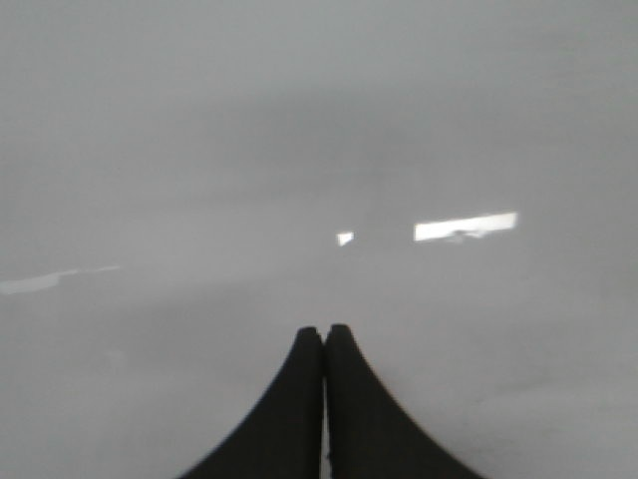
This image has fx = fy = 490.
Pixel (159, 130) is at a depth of 20.8 centimeters.
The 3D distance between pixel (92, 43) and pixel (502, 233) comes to 18.7 centimeters.
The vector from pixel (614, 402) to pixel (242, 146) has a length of 17.8 centimeters.
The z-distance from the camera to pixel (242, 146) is 20.4 centimeters.
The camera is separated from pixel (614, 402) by 19.0 centimeters.
